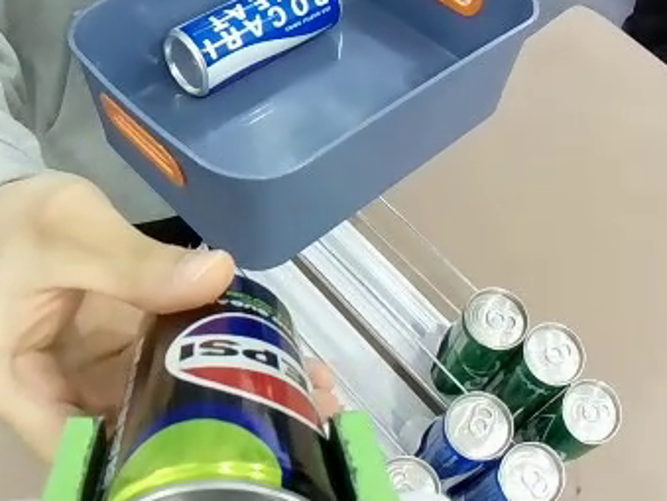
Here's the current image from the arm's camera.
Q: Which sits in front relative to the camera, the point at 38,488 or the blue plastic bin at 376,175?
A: the blue plastic bin at 376,175
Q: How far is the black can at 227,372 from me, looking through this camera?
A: 133mm
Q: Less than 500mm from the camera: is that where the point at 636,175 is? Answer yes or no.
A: no
